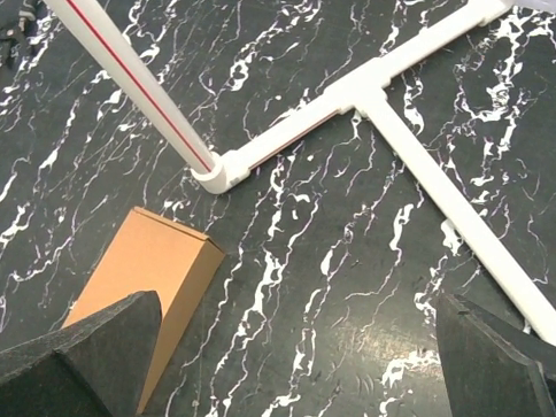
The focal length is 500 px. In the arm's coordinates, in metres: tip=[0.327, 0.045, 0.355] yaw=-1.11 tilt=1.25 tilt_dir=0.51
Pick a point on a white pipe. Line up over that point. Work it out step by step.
White pipe: pixel (124, 66)
Going straight down, the gripper lands at: (367, 395)
Offset right in the picture ≈ -0.143 m
Offset up in the picture ≈ 0.204 m
Picture right, in the arm's axes = (cos(yaw), sin(yaw)) = (cos(-1.11), sin(-1.11)) = (0.445, -0.896)
Picture up, in the arm's axes = (-sin(yaw), cos(yaw)) = (0.896, 0.445)
Move = offset right × picture right + offset up × picture up = -0.143 × (0.445, -0.896) + 0.204 × (0.896, 0.445) = (0.119, 0.219) m
Target = tip + move = (0.327, 0.045) + (0.119, 0.219) = (0.446, 0.264) m
Distance to move = √(0.119² + 0.219²) = 0.249 m
Lined up to begin with (within 0.02 m)? 0.249 ≥ 0.02, so no
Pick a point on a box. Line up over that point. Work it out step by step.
Box: pixel (162, 259)
Going straight down, the gripper lands at: (367, 395)
Offset right in the picture ≈ -0.188 m
Offset up in the picture ≈ 0.127 m
Picture right, in the arm's axes = (cos(yaw), sin(yaw)) = (cos(-1.11), sin(-1.11)) = (0.445, -0.896)
Picture up, in the arm's axes = (-sin(yaw), cos(yaw)) = (0.896, 0.445)
Move = offset right × picture right + offset up × picture up = -0.188 × (0.445, -0.896) + 0.127 × (0.896, 0.445) = (0.030, 0.225) m
Target = tip + move = (0.327, 0.045) + (0.030, 0.225) = (0.357, 0.270) m
Distance to move = √(0.030² + 0.225²) = 0.227 m
Lined up to begin with (within 0.02 m)? 0.227 ≥ 0.02, so no
